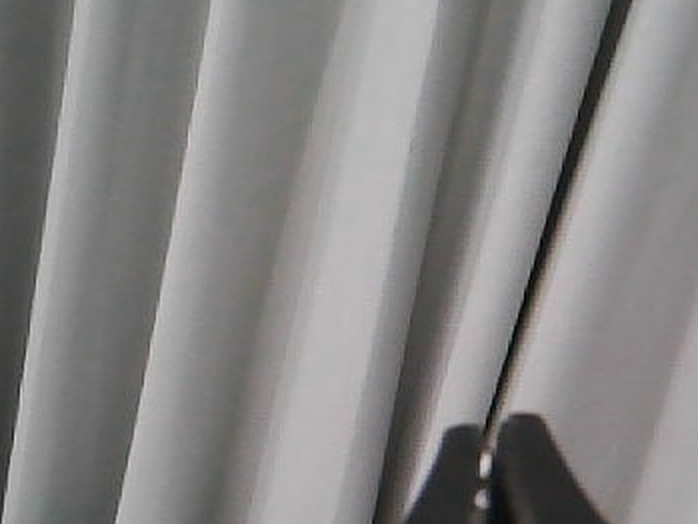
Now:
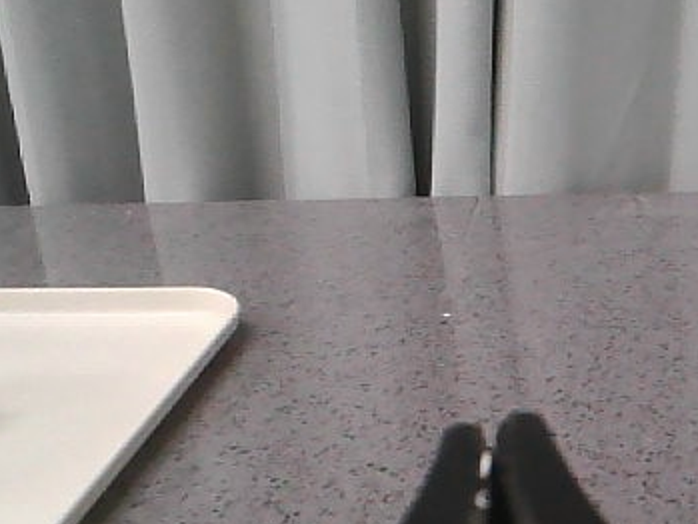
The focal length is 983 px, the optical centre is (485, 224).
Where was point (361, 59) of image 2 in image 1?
[336, 505]
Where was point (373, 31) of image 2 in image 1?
[353, 485]
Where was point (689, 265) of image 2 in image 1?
out of view
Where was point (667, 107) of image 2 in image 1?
out of view
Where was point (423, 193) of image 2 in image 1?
out of view
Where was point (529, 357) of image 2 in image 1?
out of view
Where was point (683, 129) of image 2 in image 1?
out of view
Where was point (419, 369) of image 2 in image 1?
out of view
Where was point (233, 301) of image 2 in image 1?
out of view
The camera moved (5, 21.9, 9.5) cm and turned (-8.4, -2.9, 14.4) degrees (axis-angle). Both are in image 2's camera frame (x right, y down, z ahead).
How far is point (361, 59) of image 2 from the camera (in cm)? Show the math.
Same point in image 1: (336, 505)
Lens distortion: small
Corrected for the turn = (336, 505) rotated by (8.4, 2.9, -14.4) degrees = (444, 376)
Parallax in y = 376 - 59 = 317 px
Pixels from centre = 376 - 224 = 152 px
Depth = (focal length × move down - pixels from centre × move ahead) / parallax = (983 × 21.9 - 152 × 9.5) / 317 = (21527.7 - 1444) / 317 = 20083.7 / 317 = 63.4 cm
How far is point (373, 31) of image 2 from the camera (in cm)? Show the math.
Same point in image 1: (353, 485)
Lens distortion: small
Corrected for the turn = (353, 485) rotated by (8.4, 2.9, -14.4) degrees = (455, 354)
Parallax in y = 354 - 31 = 323 px
Pixels from centre = 354 - 224 = 130 px
Depth = (focal length × move down - pixels from centre × move ahead) / parallax = (983 × 21.9 - 130 × 9.5) / 323 = (21527.7 - 1235) / 323 = 20292.7 / 323 = 62.8 cm
